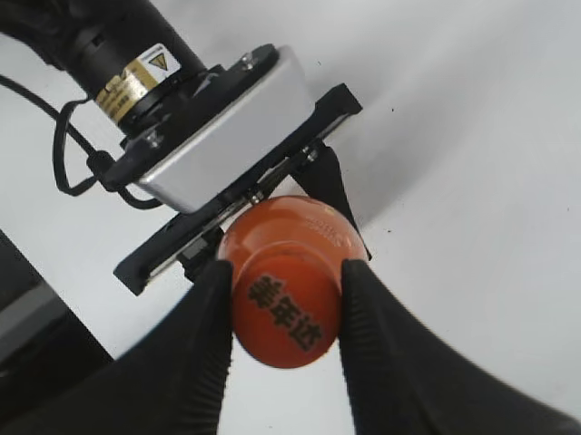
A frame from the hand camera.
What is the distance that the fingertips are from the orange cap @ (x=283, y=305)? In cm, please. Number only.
1.2
